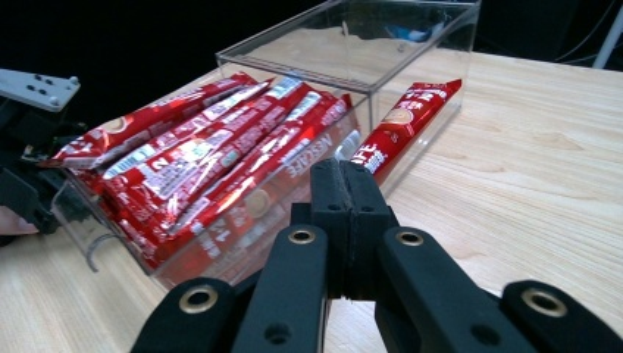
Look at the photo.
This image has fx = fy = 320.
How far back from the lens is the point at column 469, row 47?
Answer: 0.304 m
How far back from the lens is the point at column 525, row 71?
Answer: 0.397 m
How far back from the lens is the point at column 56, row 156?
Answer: 0.189 m
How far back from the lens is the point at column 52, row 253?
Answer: 0.279 m
